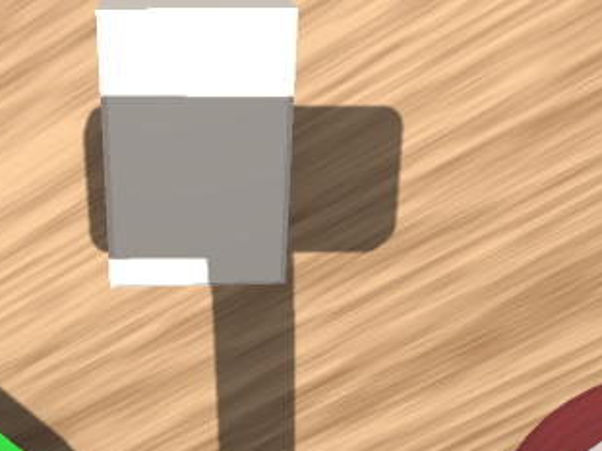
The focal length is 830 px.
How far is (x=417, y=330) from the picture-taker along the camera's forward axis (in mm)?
180

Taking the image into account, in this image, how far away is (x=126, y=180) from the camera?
0.458ft

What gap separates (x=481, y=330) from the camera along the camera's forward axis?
0.183m

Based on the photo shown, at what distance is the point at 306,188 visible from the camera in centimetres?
16.4

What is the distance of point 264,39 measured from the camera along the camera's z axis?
0.135 m

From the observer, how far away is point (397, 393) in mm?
186

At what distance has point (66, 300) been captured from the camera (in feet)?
0.541
